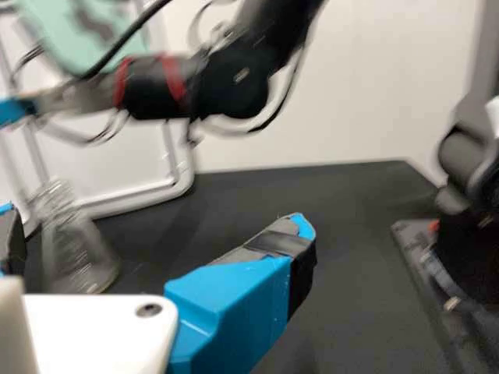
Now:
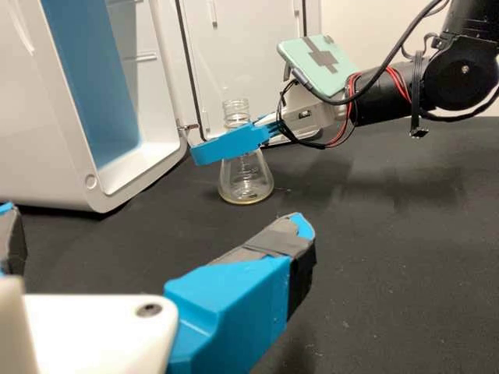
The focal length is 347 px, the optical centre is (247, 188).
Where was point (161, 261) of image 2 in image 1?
out of view
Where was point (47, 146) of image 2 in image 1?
out of view
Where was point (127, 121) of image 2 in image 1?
out of view
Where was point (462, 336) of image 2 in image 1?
out of view
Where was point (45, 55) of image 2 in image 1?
out of view
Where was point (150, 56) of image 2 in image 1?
out of view
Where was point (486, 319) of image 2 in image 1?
out of view
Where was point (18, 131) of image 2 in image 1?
out of view
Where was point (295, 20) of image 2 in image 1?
hidden
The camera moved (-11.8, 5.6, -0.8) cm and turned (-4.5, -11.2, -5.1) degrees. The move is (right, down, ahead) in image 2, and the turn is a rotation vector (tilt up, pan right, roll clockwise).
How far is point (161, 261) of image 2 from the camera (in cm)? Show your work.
Match in image 1: out of view, so can't triangulate
Depth ≈ 37.9 cm
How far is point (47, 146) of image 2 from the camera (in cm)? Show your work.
Match in image 1: out of view, so can't triangulate
Depth ≈ 43.2 cm
